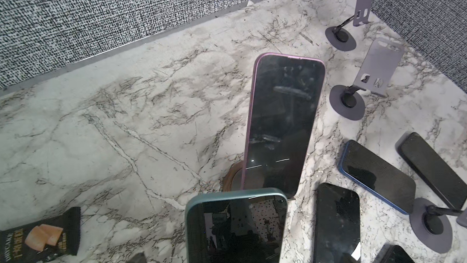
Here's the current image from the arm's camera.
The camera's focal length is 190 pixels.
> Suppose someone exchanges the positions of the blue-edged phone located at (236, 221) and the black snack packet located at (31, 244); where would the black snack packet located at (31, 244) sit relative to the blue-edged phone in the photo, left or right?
right
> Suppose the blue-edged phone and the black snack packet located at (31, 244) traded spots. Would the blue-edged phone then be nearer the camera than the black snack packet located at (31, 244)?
no
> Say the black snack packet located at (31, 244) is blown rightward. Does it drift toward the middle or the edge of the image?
the middle
